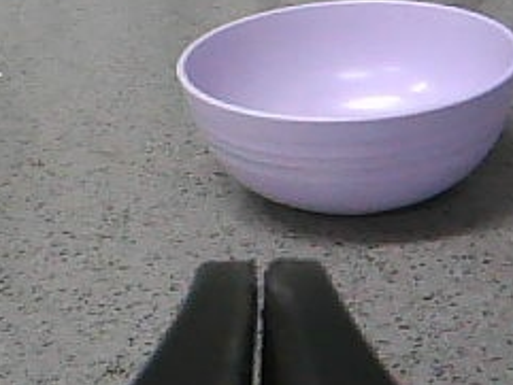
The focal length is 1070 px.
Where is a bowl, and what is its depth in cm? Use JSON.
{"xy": [313, 145], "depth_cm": 36.5}
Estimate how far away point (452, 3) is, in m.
0.664
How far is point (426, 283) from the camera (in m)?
0.368
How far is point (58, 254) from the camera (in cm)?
40.8
